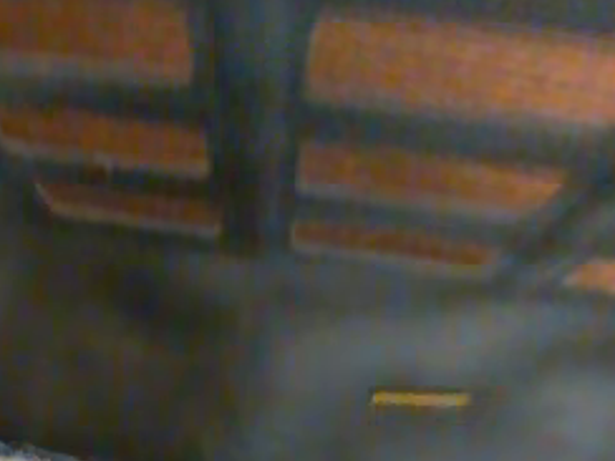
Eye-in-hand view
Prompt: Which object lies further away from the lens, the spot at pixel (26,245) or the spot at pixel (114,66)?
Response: The spot at pixel (26,245).

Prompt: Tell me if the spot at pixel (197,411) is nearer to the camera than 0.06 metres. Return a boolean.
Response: False

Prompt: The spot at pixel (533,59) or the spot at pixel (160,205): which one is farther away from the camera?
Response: The spot at pixel (160,205).

